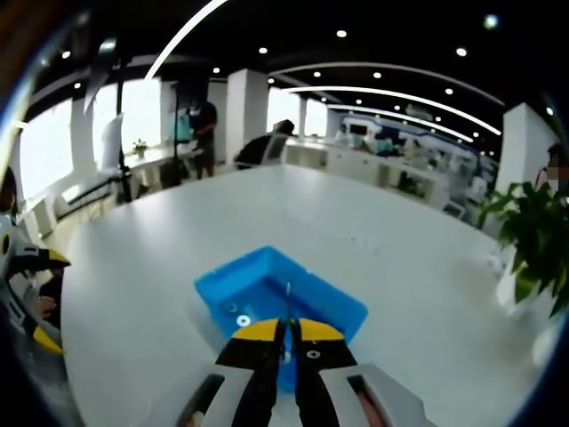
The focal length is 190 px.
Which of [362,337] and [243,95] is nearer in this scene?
[362,337]

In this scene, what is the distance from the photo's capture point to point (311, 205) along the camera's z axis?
0.560 meters

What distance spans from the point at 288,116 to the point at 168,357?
5.503 metres

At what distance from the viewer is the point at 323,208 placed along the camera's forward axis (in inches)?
21.43

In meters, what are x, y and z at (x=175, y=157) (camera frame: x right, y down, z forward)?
(-1.042, -0.646, 1.463)

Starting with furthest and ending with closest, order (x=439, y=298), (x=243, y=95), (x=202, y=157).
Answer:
(x=243, y=95) → (x=202, y=157) → (x=439, y=298)

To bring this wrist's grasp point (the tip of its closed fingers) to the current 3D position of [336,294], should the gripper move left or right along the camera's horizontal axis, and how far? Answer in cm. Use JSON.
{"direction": "right", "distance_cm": 5.3}

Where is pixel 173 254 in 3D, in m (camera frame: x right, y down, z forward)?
(-0.215, 0.053, 0.311)

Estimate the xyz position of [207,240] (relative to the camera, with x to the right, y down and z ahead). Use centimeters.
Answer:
(-16.2, 2.8, 36.2)

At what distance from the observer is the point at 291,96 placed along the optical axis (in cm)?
435.0

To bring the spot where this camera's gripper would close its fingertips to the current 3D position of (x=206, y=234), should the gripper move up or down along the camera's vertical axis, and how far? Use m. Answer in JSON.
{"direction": "up", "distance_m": 0.045}

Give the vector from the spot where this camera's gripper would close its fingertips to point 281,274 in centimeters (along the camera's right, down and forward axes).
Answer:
(-1.2, 0.6, 13.6)

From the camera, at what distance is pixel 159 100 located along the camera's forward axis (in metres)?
2.703

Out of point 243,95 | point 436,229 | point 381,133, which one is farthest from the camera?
point 381,133

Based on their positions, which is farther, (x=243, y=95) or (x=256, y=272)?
(x=243, y=95)

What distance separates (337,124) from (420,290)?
5732 millimetres

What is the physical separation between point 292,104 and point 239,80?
6.981 ft

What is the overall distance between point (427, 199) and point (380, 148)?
273.9 cm

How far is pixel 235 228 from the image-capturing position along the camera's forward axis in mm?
414

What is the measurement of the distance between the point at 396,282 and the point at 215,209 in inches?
18.37

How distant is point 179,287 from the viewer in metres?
0.246

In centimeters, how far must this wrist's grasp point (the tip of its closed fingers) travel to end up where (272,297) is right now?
13.0

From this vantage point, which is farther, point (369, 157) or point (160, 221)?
point (369, 157)

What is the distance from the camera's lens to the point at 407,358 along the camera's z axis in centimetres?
16.0

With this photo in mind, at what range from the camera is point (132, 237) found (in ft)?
1.127

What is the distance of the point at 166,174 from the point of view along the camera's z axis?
6.705ft

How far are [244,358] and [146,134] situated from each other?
4.574m
